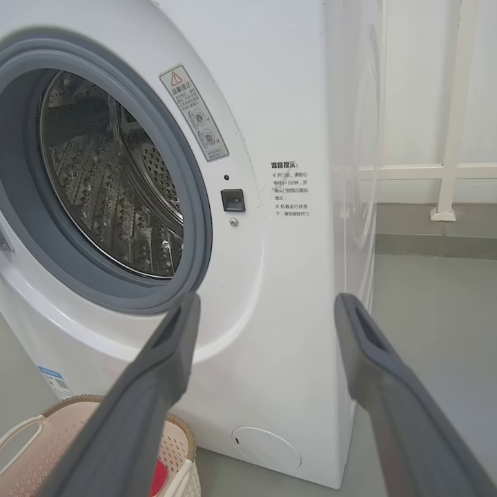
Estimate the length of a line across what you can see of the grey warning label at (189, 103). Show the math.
Physical size ~ 8.0 cm
Opposite edges: (170, 70), (220, 157)
Size in the image = sqrt((220 - 170)**2 + (157 - 70)**2) = 100 px
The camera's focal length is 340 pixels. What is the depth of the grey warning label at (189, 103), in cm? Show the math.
Distance = focal length * physical size / size in the image = 340 * 8.0 / 100 = 27.2 cm
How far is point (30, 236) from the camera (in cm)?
45.0
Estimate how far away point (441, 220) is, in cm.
96.3
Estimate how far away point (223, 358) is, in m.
0.40
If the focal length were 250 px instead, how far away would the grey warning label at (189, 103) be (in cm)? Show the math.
Distance = focal length * physical size / size in the image = 250 * 8.0 / 100 = 20.0 cm
